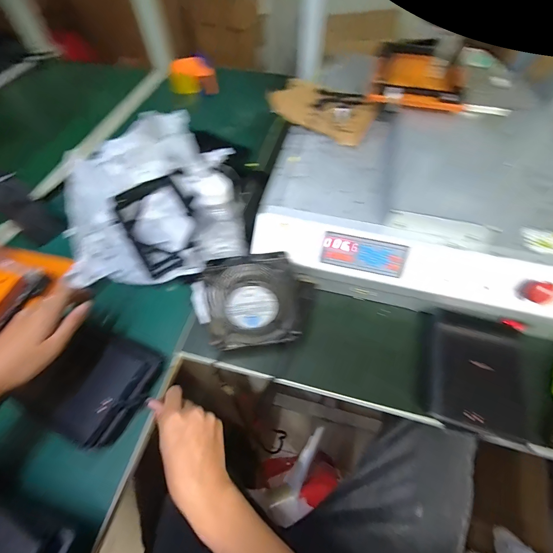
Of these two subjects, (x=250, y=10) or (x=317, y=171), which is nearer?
(x=317, y=171)

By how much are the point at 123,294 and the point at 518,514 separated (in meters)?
0.777

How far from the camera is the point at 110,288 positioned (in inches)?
18.92

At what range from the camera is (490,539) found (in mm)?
515

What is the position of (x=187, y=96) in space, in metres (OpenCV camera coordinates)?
(-0.251, -0.506, 0.814)

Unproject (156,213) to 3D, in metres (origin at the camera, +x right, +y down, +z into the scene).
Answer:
(-0.219, -0.116, 0.529)

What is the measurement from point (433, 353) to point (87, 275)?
549mm

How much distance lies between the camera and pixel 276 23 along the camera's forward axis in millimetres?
1831

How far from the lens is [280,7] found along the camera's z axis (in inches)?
69.91

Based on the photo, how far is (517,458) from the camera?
0.540 meters

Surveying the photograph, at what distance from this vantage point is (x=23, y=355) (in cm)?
31.5

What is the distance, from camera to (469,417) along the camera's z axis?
34.3 cm

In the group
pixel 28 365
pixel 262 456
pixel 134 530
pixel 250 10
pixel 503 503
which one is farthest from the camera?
pixel 250 10

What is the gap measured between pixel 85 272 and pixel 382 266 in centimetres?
46.3

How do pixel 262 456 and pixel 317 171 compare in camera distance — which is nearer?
pixel 317 171

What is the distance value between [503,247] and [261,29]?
6.982ft

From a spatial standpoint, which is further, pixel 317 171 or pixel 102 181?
pixel 102 181

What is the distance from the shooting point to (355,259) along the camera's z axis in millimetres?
386

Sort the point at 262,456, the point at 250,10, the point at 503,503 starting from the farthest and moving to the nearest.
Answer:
the point at 250,10 → the point at 262,456 → the point at 503,503

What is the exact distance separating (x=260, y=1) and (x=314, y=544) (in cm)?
242.6

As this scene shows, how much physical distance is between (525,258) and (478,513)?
0.519 m

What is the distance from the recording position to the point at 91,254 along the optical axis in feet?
1.604

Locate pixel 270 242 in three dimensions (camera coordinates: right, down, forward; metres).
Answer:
(-0.008, -0.046, 0.396)
